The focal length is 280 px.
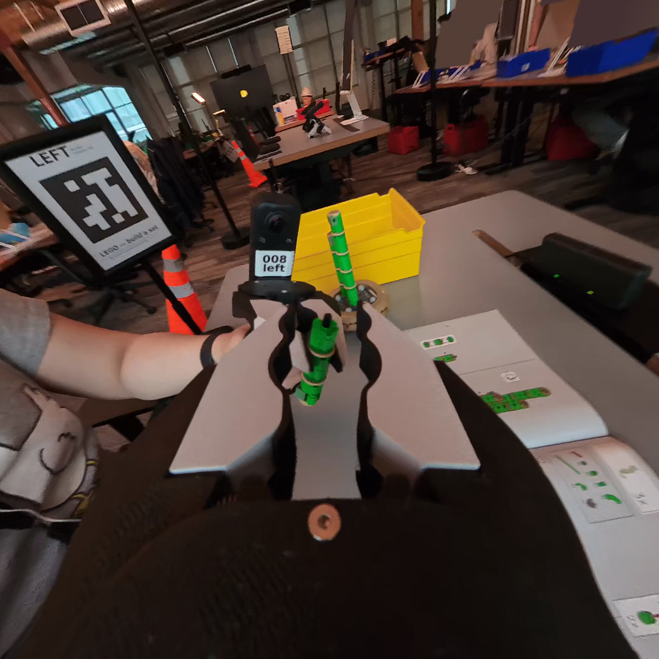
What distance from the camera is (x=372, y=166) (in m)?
3.945

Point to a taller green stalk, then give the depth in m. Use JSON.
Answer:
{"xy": [342, 256], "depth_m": 0.356}

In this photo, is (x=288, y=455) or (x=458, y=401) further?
(x=288, y=455)

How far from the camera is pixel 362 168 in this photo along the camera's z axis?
398.1cm

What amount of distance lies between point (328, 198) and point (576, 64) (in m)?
1.487

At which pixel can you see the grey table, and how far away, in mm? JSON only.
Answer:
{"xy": [481, 278], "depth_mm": 465}

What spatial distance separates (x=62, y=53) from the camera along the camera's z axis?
4638 mm

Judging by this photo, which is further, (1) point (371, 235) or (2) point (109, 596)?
(1) point (371, 235)

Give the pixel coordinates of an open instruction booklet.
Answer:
[499,403]

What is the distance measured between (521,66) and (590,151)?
98.8 centimetres

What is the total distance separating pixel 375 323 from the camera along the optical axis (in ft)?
0.377

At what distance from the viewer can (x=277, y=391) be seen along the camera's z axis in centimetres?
8.3

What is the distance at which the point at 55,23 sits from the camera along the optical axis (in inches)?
165.19

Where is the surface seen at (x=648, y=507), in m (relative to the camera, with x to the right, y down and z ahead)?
(0.241, 0.135, 0.209)

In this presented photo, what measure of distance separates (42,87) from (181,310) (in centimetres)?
667.1

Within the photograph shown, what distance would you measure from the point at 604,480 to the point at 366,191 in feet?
11.326

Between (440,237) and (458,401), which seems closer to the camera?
(458,401)

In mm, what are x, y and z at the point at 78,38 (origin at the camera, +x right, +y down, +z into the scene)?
(-3978, -4597, 4375)

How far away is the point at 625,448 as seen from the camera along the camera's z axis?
236 mm

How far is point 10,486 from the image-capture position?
0.267 metres

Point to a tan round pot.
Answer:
[367, 298]
